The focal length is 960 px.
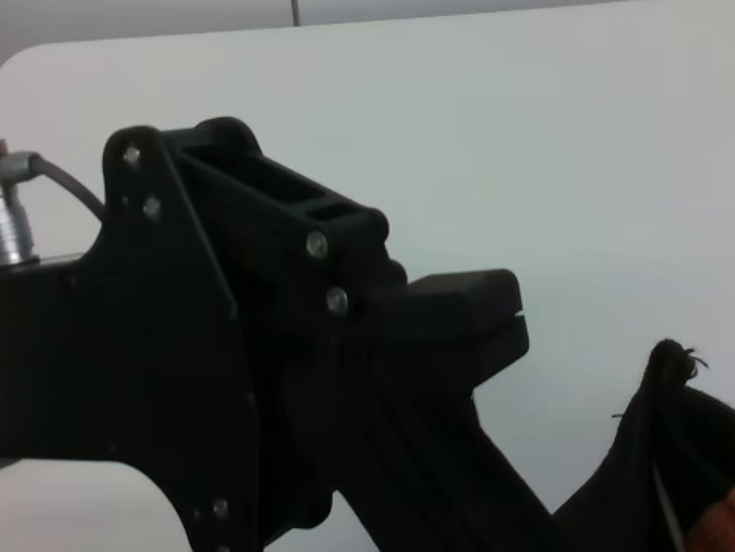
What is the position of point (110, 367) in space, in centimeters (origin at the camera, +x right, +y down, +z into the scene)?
(-5.0, 1.8, 19.2)

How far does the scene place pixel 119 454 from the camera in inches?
7.67

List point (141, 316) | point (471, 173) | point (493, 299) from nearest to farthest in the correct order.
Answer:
point (493, 299)
point (141, 316)
point (471, 173)

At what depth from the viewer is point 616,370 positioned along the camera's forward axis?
1.441 feet

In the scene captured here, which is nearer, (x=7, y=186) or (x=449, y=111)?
(x=7, y=186)

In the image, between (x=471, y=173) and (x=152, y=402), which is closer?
(x=152, y=402)

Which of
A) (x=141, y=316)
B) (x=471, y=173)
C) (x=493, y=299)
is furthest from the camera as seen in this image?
(x=471, y=173)

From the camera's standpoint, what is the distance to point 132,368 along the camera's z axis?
0.188 meters

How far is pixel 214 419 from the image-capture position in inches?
7.02

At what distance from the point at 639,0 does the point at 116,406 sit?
57.8 centimetres

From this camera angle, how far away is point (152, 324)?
0.598ft

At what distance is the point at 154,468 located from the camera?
190mm

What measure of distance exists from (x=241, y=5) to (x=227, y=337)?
52.6 centimetres

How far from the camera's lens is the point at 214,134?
0.605 feet

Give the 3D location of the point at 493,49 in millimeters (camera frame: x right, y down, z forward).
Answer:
(81, -144, 611)

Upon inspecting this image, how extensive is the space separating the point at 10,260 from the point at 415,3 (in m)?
0.496

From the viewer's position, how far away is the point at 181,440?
184 millimetres

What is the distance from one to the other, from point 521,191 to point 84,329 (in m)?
0.362

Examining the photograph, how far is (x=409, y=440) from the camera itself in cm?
15.7

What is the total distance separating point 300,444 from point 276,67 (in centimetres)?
46.6

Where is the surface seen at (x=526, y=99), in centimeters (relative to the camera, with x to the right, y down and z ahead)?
(9.6, -10.7, 57.7)

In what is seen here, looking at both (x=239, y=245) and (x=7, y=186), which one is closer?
(x=239, y=245)

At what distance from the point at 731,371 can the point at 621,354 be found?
0.050 meters
